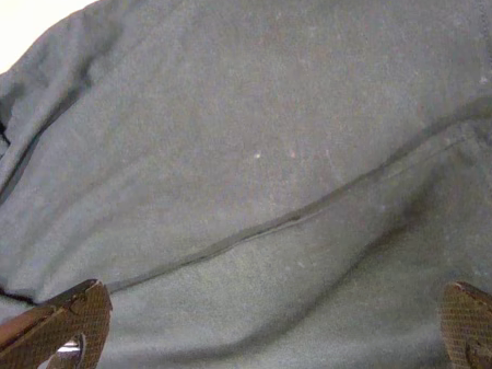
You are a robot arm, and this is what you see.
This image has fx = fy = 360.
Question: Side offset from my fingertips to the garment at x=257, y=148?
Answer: 13 mm to the left

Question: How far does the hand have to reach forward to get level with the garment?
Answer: 154 mm

